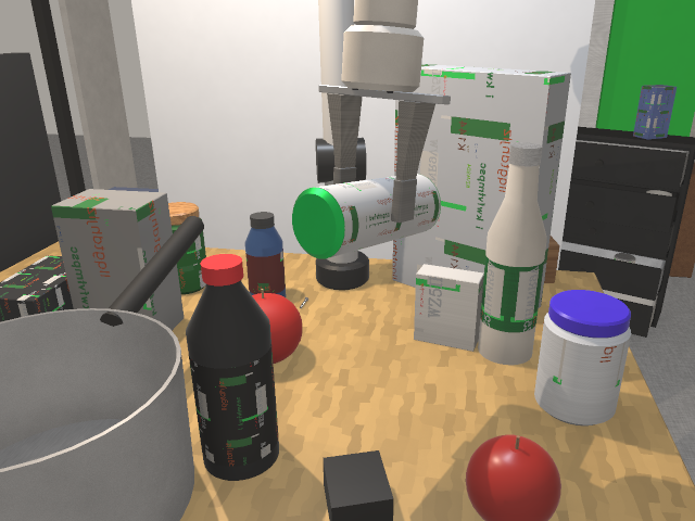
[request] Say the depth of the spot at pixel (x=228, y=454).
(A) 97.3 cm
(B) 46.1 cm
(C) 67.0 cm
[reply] (B)
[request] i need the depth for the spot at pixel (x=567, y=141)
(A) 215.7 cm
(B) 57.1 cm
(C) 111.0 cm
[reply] (C)
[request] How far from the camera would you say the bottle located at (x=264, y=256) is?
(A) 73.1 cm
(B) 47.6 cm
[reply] (A)
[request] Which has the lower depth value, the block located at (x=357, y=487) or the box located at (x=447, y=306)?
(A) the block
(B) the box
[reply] (A)
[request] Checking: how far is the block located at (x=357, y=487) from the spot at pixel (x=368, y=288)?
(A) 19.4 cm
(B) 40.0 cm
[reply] (B)
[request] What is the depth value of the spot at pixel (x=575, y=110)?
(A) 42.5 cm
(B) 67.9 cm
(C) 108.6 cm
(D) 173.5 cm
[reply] (C)
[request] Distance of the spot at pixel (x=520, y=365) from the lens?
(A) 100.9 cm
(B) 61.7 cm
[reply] (B)
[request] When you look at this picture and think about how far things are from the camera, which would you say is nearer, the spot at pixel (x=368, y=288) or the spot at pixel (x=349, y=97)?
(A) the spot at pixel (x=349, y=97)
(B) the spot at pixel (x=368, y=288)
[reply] (A)
